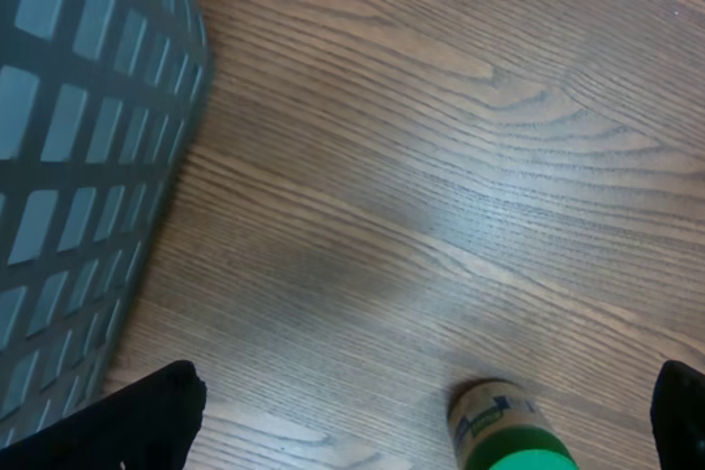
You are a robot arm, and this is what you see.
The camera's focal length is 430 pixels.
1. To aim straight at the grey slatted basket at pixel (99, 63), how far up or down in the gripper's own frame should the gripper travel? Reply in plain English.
That's 6.2 centimetres up, gripper frame.
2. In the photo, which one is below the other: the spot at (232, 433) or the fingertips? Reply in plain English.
In the photo, the spot at (232, 433) is below the fingertips.
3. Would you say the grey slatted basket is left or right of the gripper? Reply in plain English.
Should be left.
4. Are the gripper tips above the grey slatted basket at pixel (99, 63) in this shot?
No.
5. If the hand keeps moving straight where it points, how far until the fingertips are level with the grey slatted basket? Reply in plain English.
8.7 centimetres forward.
